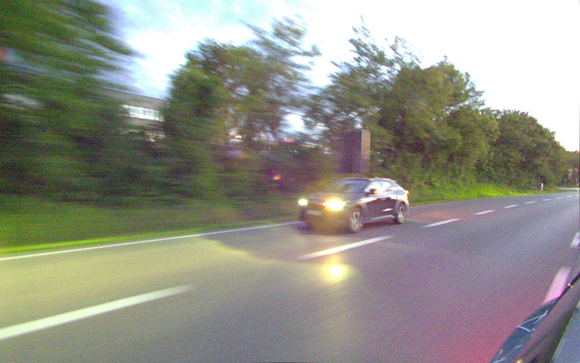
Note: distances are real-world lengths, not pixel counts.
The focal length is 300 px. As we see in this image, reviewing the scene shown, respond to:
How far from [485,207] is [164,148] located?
1753 cm

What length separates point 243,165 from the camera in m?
15.5

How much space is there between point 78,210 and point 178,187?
3487mm

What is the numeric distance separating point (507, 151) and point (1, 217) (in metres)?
57.8

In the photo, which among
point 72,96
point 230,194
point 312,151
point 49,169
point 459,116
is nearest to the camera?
point 49,169

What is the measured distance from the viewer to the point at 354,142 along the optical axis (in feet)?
59.3

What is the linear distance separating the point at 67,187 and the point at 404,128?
83.7 feet

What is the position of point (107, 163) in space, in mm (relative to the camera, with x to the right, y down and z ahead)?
(-6758, -525, 11375)

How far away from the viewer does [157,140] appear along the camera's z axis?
13249mm

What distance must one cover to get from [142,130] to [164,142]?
1.25m

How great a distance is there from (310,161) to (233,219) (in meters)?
8.74

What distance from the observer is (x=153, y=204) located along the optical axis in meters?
11.4

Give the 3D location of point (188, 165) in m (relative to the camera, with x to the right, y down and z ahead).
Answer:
(-4.37, -0.54, 13.40)

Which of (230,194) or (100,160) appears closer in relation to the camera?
(100,160)

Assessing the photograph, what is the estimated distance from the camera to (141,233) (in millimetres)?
8563

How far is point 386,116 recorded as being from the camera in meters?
28.6

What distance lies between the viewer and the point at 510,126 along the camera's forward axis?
4675cm

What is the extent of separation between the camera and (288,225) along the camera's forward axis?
9.85 meters

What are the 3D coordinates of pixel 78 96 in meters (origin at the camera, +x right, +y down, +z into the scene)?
(-8.33, -3.17, 12.03)

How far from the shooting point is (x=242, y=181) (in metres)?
14.8

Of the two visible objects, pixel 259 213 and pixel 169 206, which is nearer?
pixel 169 206

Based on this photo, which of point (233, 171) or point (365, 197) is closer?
point (365, 197)

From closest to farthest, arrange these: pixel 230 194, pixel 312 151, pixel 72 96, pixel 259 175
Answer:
pixel 72 96, pixel 230 194, pixel 259 175, pixel 312 151
